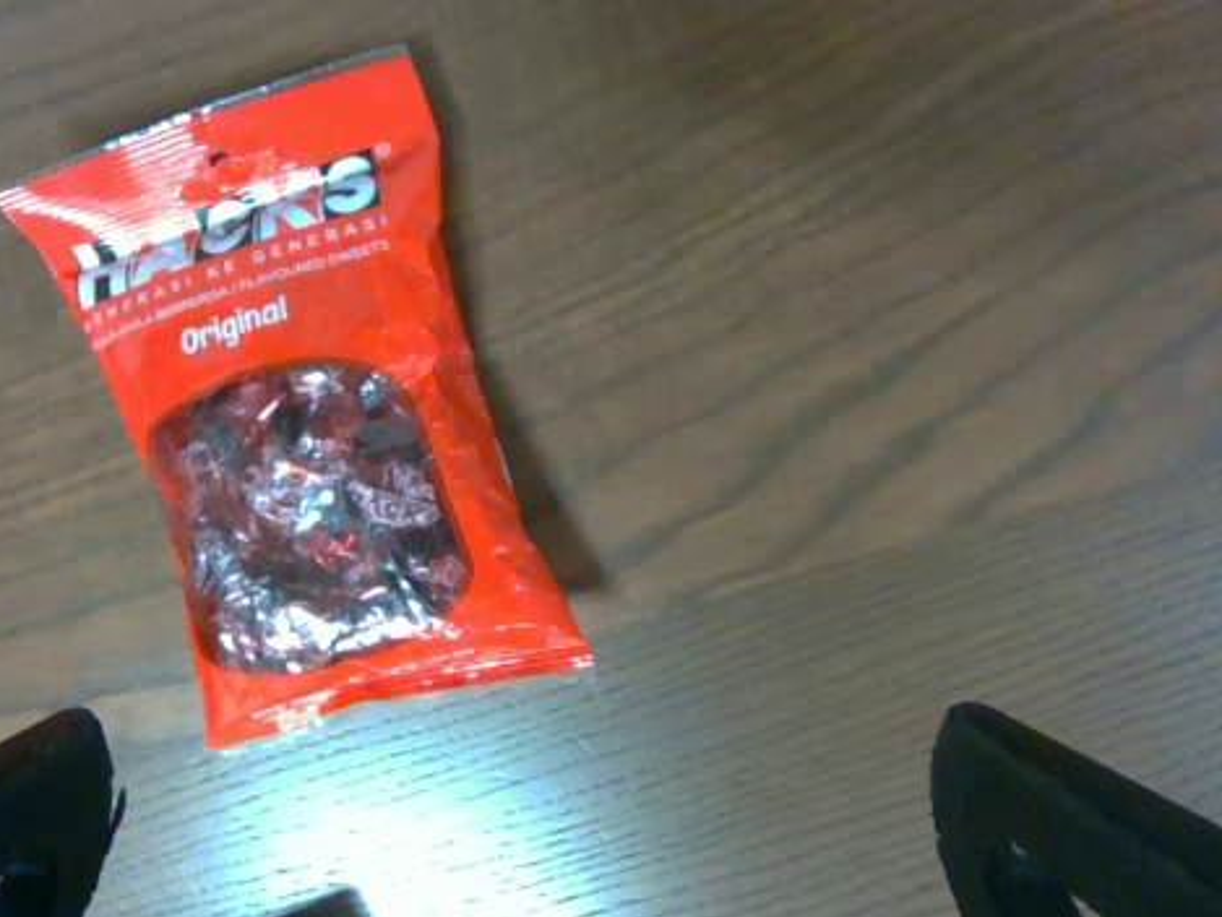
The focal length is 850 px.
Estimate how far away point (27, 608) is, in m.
0.257
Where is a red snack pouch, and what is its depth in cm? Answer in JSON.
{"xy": [235, 235], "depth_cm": 22.0}
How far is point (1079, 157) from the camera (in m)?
0.219
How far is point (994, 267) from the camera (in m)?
0.223
